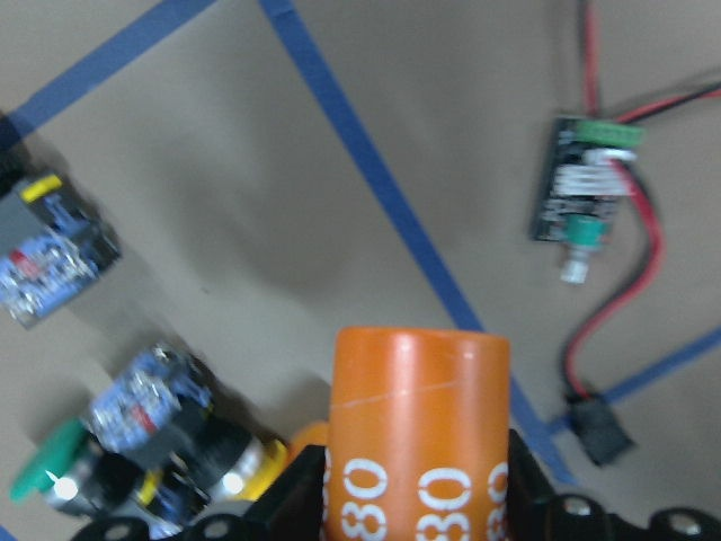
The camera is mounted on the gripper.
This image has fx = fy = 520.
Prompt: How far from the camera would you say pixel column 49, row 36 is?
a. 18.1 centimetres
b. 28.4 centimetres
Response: a.

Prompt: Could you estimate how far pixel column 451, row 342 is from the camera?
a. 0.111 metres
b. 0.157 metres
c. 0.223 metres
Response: a.

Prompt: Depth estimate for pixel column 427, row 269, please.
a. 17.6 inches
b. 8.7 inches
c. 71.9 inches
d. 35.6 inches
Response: b.

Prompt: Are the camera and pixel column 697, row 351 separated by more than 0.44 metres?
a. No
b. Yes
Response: a.

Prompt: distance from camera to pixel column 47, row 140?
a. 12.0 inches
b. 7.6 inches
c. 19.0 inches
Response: b.

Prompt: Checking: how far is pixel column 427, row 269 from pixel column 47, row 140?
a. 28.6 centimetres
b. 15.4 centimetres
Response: b.

